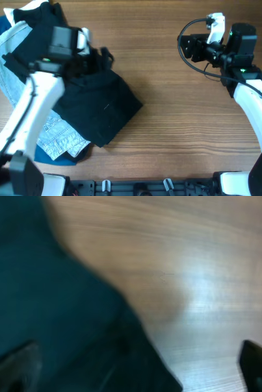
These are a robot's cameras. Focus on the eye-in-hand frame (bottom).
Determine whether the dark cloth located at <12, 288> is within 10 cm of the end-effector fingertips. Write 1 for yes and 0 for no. 0
